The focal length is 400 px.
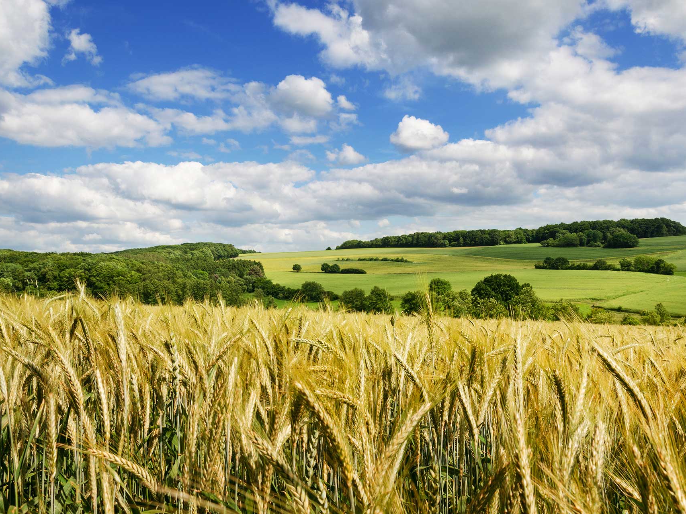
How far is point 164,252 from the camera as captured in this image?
143ft

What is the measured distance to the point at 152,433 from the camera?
6.11 feet

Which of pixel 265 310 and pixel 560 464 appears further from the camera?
pixel 265 310

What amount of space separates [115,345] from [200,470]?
30.7 inches

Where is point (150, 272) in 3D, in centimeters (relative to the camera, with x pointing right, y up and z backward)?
(-1197, -97, -2541)

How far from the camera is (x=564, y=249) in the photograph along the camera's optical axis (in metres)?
66.2

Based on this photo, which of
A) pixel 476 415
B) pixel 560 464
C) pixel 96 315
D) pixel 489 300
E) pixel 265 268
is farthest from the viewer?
pixel 265 268

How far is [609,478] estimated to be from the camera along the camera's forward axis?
1.67 m

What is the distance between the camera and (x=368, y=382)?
1.80 meters

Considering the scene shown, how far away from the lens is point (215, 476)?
4.04ft

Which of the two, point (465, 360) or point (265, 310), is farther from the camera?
point (265, 310)

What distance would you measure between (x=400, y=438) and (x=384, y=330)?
2.12 m

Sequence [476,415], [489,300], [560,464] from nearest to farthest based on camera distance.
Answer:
[560,464], [476,415], [489,300]

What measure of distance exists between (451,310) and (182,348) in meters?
2.52

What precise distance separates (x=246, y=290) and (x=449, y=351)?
36.9 metres

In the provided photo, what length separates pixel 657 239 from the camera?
229 feet

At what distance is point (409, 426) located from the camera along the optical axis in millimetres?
1002

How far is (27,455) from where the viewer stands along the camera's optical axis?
5.84ft

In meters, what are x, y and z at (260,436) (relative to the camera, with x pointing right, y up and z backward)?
(-0.21, -0.46, -1.03)

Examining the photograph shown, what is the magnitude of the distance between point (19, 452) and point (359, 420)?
164cm

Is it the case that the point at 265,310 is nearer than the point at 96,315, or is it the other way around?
the point at 96,315

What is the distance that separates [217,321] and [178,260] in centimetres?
3752

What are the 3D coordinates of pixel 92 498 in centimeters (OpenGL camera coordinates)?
(-80, -78, -132)
